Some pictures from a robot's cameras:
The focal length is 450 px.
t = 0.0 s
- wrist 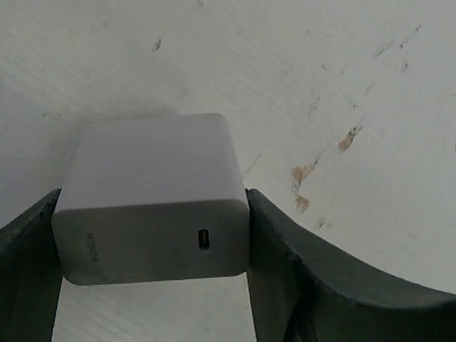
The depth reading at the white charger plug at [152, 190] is 122 mm.
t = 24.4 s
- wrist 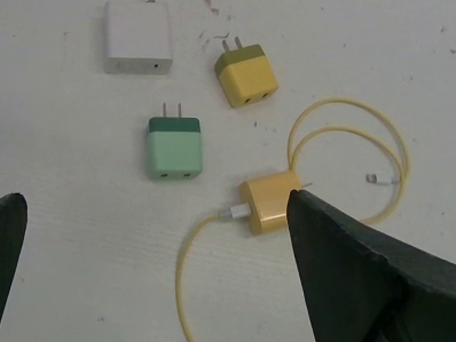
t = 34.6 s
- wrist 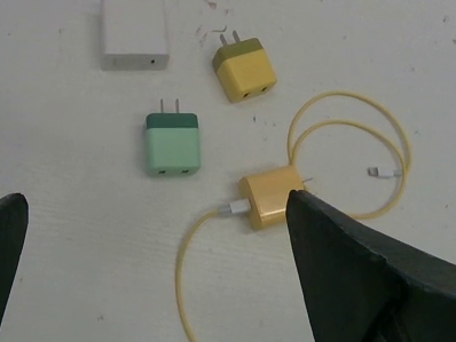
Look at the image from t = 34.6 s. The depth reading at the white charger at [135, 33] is 366 mm.
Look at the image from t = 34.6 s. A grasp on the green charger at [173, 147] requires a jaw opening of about 42 mm.
